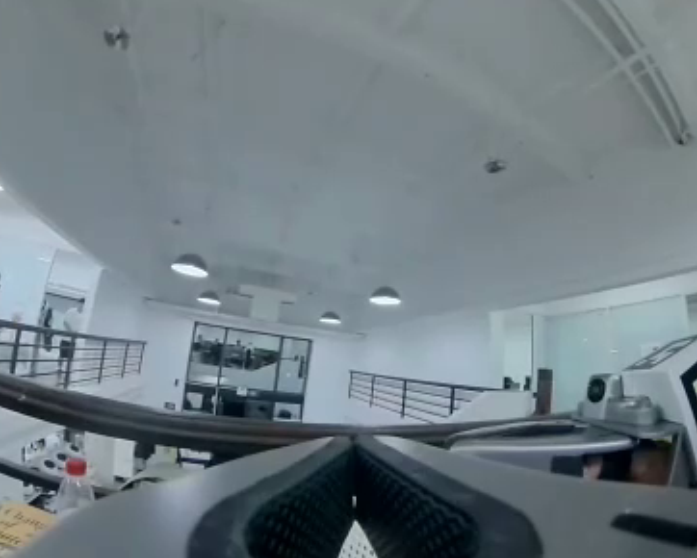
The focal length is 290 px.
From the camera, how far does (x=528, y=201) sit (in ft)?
11.452

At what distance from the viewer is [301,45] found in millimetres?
2093

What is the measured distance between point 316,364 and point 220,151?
5.916m

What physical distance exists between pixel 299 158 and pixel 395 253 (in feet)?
8.124

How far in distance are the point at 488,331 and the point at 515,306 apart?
98.4cm

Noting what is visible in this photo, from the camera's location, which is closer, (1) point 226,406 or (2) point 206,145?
(2) point 206,145

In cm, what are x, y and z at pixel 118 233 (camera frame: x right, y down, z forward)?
(-352.8, -72.3, 376.0)

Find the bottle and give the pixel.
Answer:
(76, 476)

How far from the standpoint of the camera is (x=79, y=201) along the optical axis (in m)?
2.677

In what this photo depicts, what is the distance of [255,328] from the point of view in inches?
289.68

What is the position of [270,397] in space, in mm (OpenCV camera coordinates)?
(-2019, 3070, 7053)

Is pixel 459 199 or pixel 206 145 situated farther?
pixel 459 199

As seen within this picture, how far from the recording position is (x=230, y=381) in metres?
6.826

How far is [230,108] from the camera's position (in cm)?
269.9

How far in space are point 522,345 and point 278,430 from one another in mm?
5404

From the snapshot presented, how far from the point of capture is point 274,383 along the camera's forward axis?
716.1 centimetres

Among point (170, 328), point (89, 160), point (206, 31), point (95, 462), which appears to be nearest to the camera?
point (206, 31)

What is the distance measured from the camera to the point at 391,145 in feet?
10.086
